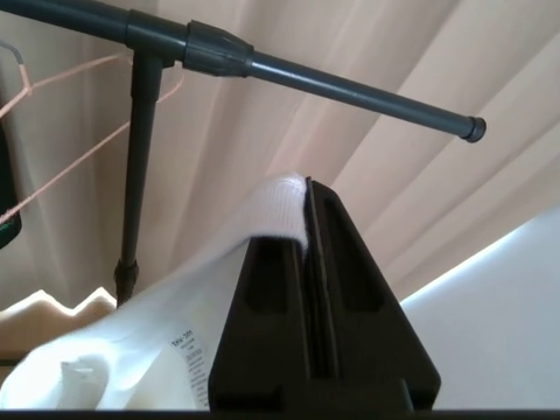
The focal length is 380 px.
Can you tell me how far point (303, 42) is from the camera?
1.809 ft

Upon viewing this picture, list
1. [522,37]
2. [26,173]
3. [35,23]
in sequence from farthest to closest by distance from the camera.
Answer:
1. [26,173]
2. [522,37]
3. [35,23]

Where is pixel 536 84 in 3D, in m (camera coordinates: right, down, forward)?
(0.439, -0.215, 0.647)

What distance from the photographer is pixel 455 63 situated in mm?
597

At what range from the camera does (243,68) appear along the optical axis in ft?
0.941

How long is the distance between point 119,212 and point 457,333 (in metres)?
1.095

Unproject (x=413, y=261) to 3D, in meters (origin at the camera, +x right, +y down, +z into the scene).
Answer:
(0.414, 0.161, 1.173)

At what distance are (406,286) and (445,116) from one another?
42.45 inches

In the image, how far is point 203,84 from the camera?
0.601 metres

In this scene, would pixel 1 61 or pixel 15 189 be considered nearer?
pixel 1 61

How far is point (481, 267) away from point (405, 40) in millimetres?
872

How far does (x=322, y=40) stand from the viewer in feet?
1.799

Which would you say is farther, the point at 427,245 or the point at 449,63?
the point at 427,245

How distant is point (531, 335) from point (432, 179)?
21.75 inches

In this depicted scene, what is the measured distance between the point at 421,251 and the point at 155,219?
29.82 inches

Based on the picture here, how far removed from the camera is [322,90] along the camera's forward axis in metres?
0.317

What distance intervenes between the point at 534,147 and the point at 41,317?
1452 mm

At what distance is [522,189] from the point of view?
35.75 inches

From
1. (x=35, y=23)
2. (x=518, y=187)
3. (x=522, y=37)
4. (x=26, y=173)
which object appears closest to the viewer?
(x=35, y=23)

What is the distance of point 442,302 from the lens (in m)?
1.303

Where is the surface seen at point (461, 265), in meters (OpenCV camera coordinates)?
(0.591, 0.180, 1.234)

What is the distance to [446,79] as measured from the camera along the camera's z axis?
62.0cm

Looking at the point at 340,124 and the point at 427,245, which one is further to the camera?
the point at 427,245
